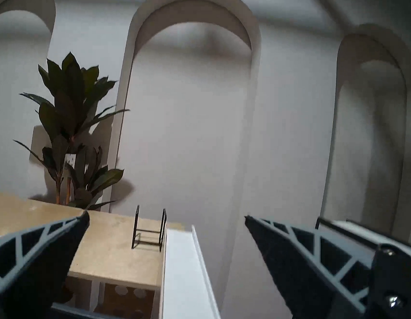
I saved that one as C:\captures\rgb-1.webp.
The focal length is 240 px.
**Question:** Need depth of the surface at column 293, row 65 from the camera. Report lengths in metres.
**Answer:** 1.44 m.

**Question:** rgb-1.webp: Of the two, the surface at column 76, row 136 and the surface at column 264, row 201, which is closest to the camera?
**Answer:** The surface at column 76, row 136.

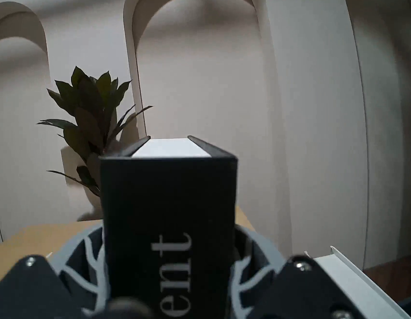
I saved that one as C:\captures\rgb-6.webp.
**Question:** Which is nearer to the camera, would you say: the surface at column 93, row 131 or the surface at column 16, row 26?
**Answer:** The surface at column 93, row 131.

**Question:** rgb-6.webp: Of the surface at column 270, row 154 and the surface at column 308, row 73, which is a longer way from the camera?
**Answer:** The surface at column 270, row 154.

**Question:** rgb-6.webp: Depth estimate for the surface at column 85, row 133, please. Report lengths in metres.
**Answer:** 1.07 m.

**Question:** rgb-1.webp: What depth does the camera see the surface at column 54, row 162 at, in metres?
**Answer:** 1.20 m.

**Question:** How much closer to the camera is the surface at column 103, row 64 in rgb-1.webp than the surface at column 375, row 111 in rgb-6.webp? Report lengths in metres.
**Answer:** 0.25 m.

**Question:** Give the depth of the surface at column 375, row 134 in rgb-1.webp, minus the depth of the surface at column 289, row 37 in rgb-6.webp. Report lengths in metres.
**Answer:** 0.43 m.

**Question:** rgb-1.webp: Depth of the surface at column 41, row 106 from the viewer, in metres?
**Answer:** 1.00 m.

